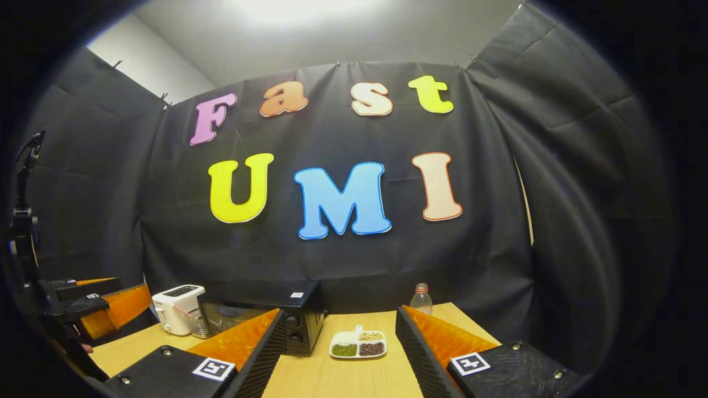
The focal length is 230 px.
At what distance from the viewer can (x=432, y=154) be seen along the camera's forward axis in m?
0.825

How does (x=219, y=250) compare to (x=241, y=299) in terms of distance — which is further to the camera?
(x=219, y=250)

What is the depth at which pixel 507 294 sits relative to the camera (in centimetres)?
66.7

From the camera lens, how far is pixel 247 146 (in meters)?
0.855

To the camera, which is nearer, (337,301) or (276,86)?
(337,301)

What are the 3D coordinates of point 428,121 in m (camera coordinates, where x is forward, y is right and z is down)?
(0.859, 0.320, -0.376)

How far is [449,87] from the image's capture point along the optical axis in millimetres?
898

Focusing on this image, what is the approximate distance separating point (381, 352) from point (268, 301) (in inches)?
12.90

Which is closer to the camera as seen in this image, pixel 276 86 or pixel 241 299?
pixel 241 299

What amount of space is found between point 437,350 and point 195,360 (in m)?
0.112

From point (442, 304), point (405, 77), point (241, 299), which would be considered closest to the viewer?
point (241, 299)

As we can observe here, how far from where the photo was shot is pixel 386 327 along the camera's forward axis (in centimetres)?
58.8

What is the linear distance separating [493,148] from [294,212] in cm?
87.1

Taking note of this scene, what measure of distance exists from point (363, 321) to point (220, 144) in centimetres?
102.2

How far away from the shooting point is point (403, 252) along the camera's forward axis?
30.12 inches

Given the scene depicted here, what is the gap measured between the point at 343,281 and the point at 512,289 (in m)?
0.702

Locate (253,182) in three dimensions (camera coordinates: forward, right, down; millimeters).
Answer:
(821, -396, -84)

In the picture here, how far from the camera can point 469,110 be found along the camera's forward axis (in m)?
0.862

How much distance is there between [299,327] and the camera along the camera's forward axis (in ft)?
1.460

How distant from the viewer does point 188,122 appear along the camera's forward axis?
87.8 cm

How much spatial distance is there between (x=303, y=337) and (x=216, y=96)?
4.227 ft

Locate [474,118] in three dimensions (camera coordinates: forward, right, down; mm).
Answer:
(848, 552, -428)

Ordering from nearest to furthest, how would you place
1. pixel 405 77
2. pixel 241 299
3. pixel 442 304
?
pixel 241 299 < pixel 442 304 < pixel 405 77
